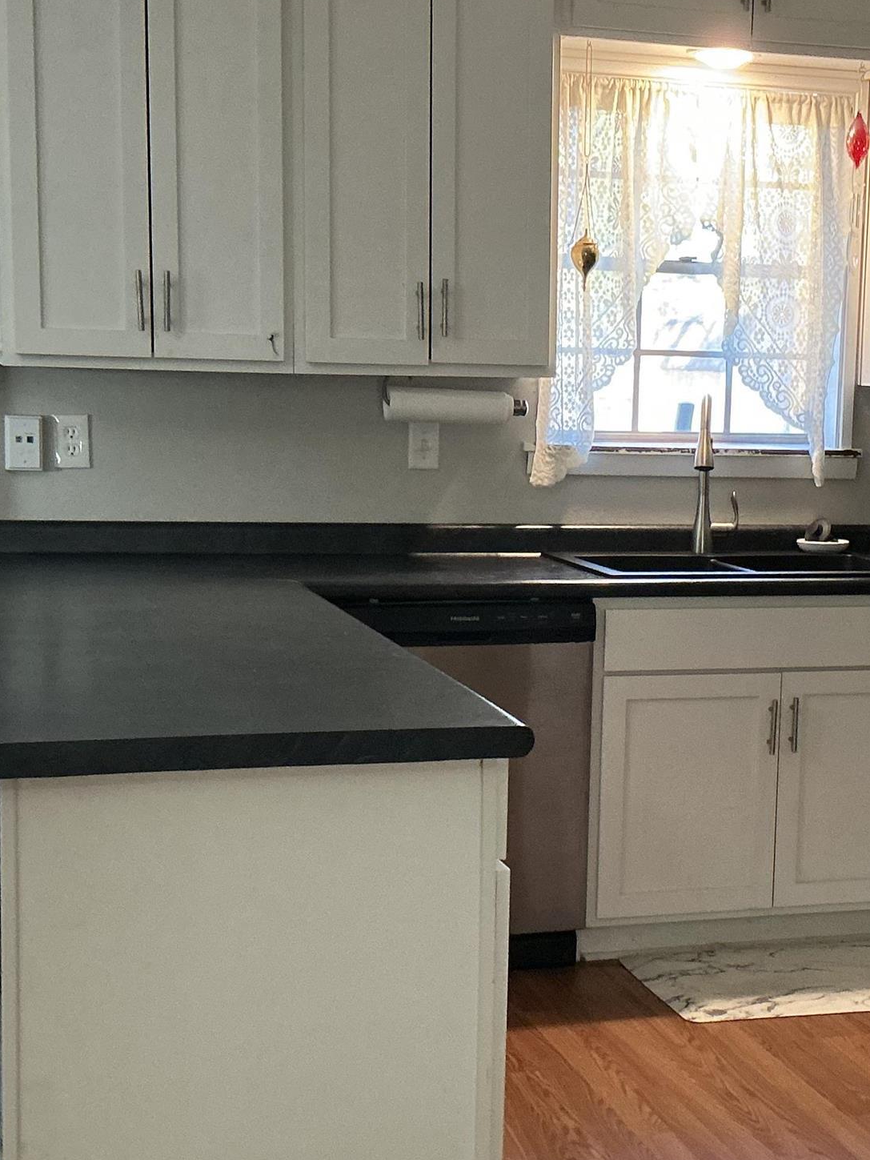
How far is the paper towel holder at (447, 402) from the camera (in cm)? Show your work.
Edge pixels: (383, 401), (529, 409)
True size ≈ 35.2 cm
Size in pixels = √((529 − 383)² + (409 − 401)²) = 146 px
Focal length ≈ 1990 px
Depth = focal length × true size ÷ size in pixels = 1990 × 35.2 ÷ 146 = 479.8 cm
